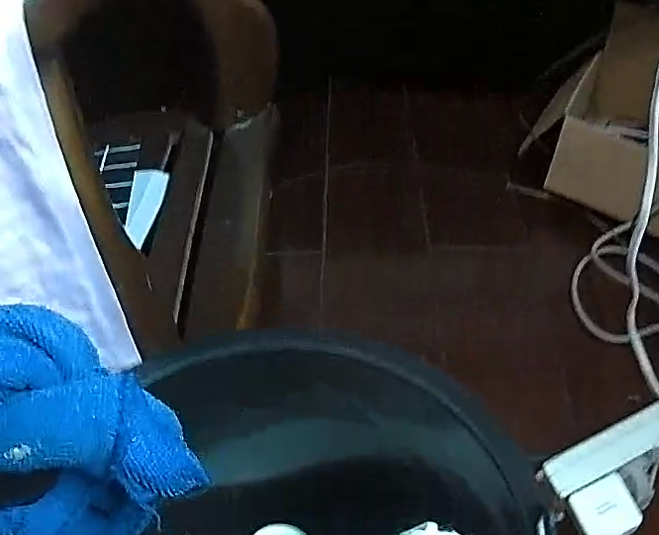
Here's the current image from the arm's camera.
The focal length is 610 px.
The spot at pixel (324,65) sits 0.915 metres from the camera.
The z-distance from the camera to the spot at pixel (191,137) is 0.721 metres.
The estimated depth of the spot at pixel (456,236) from the camera is 0.699 metres.
The estimated depth of the spot at pixel (253,463) from the camera is 0.343 metres.
The spot at pixel (20,352) and the spot at pixel (570,17) differ in depth, and the closer of them is the spot at pixel (20,352).
